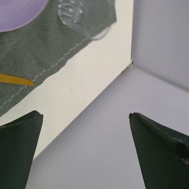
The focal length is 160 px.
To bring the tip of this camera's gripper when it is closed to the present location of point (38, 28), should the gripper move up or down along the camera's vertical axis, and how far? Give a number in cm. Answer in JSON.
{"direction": "up", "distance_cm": 14.8}

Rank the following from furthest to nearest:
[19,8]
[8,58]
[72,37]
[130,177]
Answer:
[130,177] > [72,37] > [8,58] > [19,8]

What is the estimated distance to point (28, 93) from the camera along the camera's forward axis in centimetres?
36.3

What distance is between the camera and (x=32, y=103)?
387 millimetres

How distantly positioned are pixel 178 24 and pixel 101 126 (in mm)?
429

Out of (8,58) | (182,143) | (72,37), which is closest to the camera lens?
(182,143)

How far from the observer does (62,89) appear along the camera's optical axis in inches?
17.54

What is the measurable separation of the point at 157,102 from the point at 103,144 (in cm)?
26.2

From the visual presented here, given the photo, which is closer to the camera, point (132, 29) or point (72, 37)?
point (72, 37)

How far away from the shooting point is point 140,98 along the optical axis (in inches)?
24.79

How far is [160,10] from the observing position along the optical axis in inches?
19.76

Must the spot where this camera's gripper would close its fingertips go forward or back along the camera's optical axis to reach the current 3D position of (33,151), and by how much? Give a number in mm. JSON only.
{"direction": "back", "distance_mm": 25}

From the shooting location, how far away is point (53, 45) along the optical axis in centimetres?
34.8

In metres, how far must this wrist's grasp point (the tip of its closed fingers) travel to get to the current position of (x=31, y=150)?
0.058

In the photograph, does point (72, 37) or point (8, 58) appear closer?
point (8, 58)

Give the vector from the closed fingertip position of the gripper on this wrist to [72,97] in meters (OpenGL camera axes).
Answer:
(-0.063, 0.006, -0.355)

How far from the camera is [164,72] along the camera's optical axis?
2.179ft

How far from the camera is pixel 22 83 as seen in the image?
33.3 centimetres

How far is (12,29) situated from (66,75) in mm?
200

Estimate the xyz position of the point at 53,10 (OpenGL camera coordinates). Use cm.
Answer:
(-8.3, 17.0, -30.6)

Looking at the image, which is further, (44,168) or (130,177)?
(44,168)

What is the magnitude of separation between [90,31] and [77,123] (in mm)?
347

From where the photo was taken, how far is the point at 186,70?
59.1cm

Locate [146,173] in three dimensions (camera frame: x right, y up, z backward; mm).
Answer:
(36, -55, -109)

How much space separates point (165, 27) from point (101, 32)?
9.36 inches

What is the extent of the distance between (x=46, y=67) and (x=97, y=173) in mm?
370

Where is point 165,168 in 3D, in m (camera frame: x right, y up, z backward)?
(0.038, -0.039, -0.084)
